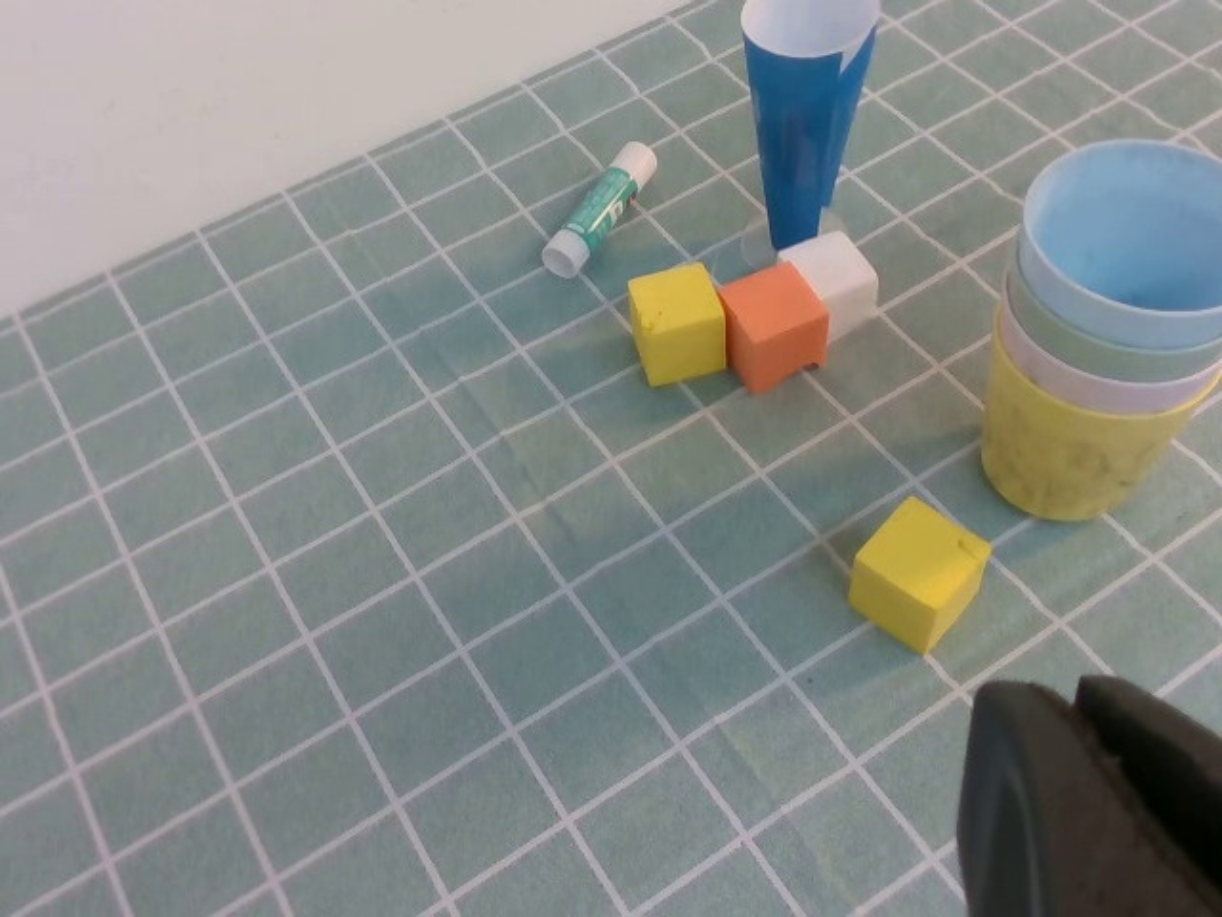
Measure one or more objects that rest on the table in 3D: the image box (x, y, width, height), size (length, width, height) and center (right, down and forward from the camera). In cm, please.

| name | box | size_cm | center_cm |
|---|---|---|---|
| yellow cube | [850, 497, 141, 156] | [3.9, 3.8, 3.6] | [11.4, 4.7, 43.1] |
| yellow cup | [981, 313, 233, 209] | [7.0, 2.5, 8.7] | [16.2, 0.0, 42.8] |
| orange cube | [720, 262, 111, 132] | [4.0, 3.6, 3.8] | [6.8, -5.3, 50.6] |
| yellow cube | [628, 264, 98, 122] | [3.8, 3.5, 3.8] | [2.8, -5.5, 51.2] |
| white cube | [779, 231, 99, 109] | [3.5, 3.0, 3.2] | [9.9, -7.6, 52.4] |
| green and white tube | [542, 141, 115, 138] | [8.3, 1.9, 1.9] | [-0.3, -12.1, 57.4] |

